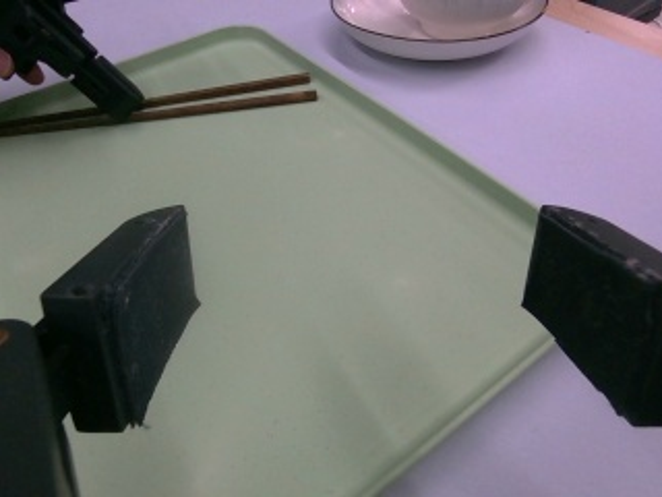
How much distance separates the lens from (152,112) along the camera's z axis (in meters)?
0.332

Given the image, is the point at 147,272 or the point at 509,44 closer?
the point at 147,272

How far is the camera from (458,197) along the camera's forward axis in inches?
9.98

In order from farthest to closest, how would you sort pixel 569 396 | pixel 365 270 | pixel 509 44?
pixel 509 44, pixel 365 270, pixel 569 396

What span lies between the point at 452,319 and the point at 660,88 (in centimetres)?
26.2

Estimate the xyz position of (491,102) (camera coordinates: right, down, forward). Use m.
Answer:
(0.115, -0.105, 0.321)

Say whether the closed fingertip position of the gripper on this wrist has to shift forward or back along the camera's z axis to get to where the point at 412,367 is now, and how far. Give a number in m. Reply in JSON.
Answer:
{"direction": "forward", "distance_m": 0.076}

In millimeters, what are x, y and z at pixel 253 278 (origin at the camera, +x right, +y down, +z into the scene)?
(-39, 15, 226)

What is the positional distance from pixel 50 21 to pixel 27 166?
9.6 centimetres

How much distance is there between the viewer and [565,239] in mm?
89

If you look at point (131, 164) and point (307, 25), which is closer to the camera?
point (131, 164)

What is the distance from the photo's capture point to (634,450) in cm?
16.3

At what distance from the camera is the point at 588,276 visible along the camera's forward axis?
84 mm

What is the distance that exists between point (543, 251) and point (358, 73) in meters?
0.302

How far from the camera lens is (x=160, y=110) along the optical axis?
1.091 feet

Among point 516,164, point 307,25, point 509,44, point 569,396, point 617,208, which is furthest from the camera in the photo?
point 307,25

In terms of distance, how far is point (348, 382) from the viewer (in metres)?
0.186

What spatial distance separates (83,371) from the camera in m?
0.072

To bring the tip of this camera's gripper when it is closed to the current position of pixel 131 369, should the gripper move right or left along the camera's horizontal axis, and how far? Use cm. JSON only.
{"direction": "left", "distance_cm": 4.3}

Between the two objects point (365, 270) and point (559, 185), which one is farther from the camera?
point (559, 185)

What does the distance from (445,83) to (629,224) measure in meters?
0.172

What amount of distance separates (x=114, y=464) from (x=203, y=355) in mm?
52

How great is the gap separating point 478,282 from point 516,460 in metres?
0.080

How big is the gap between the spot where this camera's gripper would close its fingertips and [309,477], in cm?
9.4

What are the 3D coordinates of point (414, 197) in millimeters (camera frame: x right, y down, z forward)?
(48, -29, 256)

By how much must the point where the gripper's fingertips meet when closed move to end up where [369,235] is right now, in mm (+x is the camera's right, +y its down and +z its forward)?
(10, -14, 128)

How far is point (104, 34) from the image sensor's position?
0.457m
